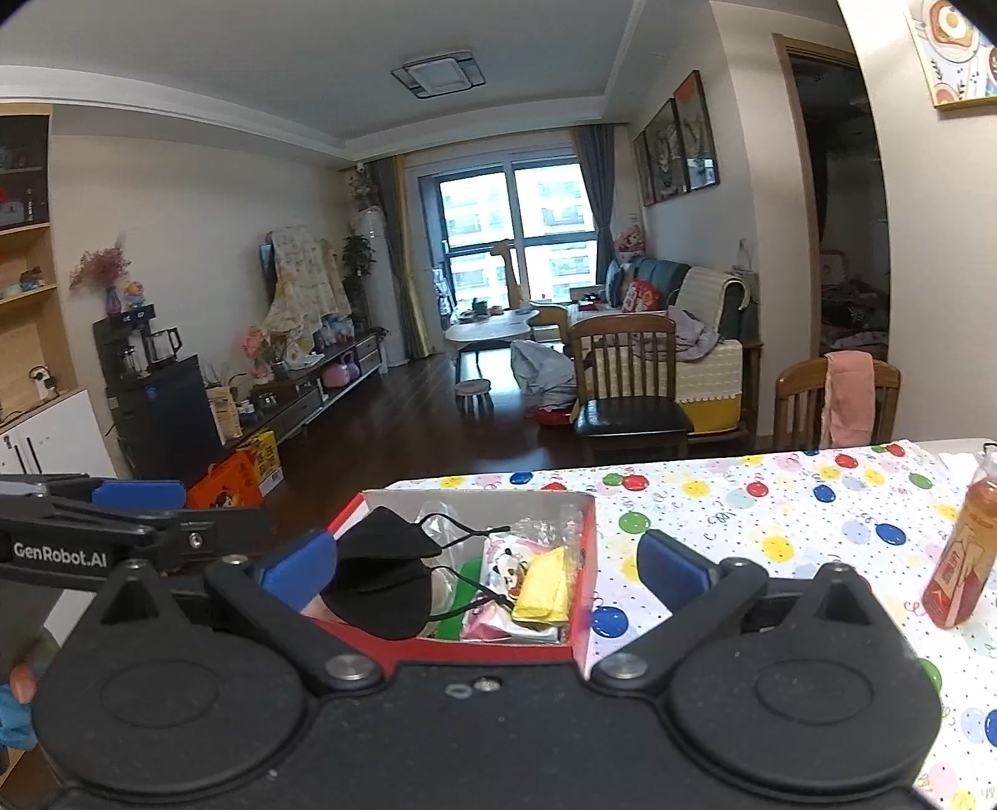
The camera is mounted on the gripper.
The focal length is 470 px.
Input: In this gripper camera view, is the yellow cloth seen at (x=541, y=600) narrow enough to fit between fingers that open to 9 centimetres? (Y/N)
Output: Y.
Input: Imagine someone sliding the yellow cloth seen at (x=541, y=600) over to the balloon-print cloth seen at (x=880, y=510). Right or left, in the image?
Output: right
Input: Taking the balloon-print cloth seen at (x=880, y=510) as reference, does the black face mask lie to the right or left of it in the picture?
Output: left
